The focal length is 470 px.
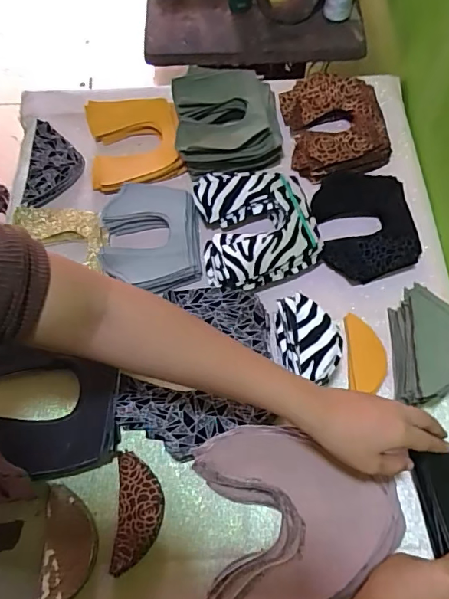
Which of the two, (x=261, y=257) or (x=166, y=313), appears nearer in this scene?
(x=166, y=313)

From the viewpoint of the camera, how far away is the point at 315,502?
469 mm

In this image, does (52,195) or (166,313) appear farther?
(52,195)

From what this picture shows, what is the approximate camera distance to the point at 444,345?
19.67 inches

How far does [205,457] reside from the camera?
0.486 metres

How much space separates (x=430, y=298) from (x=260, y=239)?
0.211m

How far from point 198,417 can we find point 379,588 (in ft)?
0.770

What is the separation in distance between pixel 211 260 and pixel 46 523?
353 mm

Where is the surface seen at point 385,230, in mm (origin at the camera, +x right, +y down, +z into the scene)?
(205, -87, 596)

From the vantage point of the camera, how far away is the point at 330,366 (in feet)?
1.629

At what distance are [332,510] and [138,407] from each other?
0.233m

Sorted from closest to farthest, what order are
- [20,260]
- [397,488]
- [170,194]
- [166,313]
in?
[20,260]
[166,313]
[397,488]
[170,194]

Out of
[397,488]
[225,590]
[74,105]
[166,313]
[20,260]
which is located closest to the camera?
[20,260]

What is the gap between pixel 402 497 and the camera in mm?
511

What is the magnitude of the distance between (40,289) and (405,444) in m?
0.321

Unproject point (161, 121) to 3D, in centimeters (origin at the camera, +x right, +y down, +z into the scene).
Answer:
(-9.8, -27.6, 72.9)

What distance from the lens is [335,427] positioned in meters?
0.394

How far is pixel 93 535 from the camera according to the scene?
496mm

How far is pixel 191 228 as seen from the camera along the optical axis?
2.072 feet

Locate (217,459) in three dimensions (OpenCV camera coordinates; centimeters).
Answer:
(-0.8, 16.6, 48.8)

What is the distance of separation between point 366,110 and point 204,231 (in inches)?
11.85

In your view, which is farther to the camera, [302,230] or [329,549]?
[302,230]

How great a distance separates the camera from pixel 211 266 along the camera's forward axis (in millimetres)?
606
